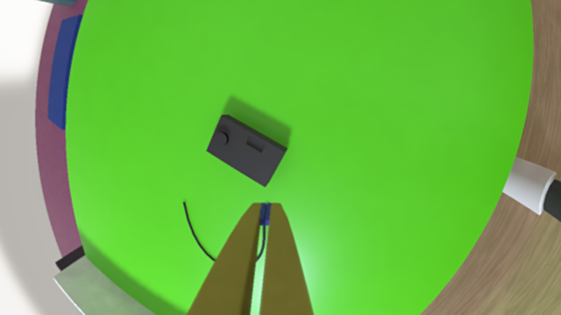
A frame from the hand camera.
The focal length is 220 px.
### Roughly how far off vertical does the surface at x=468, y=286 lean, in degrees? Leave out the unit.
0

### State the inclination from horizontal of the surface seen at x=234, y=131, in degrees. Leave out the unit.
0

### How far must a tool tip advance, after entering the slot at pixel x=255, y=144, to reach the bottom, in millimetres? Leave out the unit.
3

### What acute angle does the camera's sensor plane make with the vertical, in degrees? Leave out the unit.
73

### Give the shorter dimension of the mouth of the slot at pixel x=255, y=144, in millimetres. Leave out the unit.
10

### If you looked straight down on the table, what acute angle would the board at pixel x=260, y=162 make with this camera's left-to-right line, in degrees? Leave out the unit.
28

